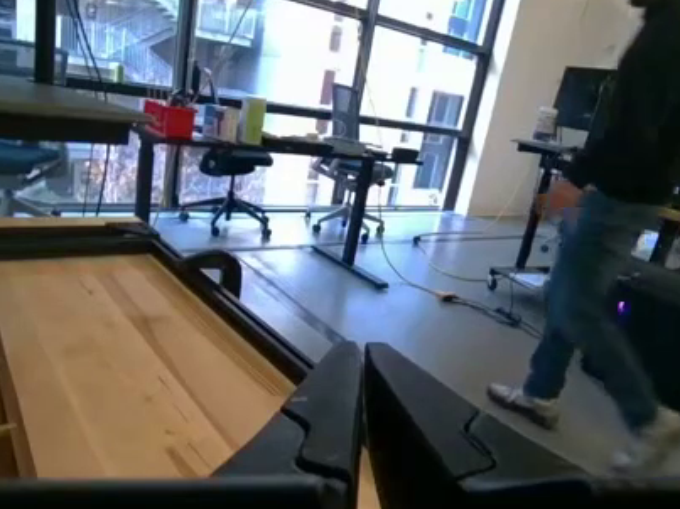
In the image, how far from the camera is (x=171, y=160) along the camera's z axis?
12.117ft

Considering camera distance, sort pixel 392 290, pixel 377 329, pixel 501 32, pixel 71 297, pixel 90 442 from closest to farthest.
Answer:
pixel 90 442 → pixel 71 297 → pixel 377 329 → pixel 392 290 → pixel 501 32

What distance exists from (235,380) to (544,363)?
1886 mm

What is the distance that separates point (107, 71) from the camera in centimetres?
339.7

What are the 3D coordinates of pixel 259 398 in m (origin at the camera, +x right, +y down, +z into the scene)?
(-0.070, 0.124, 0.464)

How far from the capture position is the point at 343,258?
3.633 m

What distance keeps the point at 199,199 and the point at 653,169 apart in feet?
9.820

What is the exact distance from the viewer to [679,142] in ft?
5.152

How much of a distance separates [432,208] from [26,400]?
5.218 meters

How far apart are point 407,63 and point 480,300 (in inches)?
93.38

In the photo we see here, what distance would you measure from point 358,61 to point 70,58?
7.248 ft

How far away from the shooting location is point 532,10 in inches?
196.95

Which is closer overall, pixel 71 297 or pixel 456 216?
pixel 71 297

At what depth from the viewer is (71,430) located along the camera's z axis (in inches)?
14.91

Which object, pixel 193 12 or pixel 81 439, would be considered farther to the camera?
pixel 193 12

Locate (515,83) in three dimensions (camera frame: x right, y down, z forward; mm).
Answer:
(1604, -1570, 5131)

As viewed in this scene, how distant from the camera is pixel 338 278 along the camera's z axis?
3354 millimetres

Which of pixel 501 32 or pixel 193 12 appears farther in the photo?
pixel 501 32

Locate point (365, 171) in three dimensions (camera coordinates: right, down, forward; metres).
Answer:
(0.150, -0.507, 3.376)

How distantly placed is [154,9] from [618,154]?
3.003 m

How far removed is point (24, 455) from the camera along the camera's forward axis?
28.8cm

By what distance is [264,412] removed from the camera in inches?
17.65

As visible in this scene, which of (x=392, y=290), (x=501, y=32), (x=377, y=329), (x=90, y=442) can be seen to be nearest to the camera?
(x=90, y=442)
